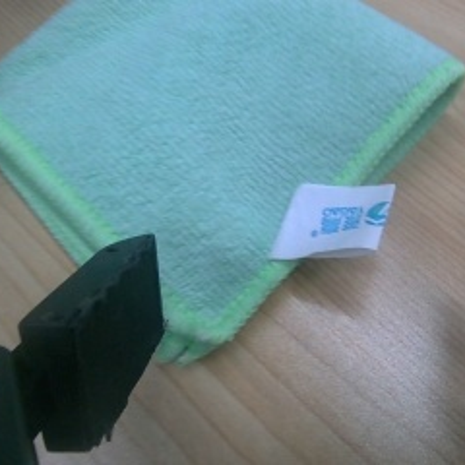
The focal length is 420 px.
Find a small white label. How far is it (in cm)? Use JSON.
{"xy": [336, 217], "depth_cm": 10.9}
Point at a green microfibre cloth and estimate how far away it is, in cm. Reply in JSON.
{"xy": [167, 109], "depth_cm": 13.4}
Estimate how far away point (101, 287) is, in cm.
6.9
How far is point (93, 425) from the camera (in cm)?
6.5
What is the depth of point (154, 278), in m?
0.086
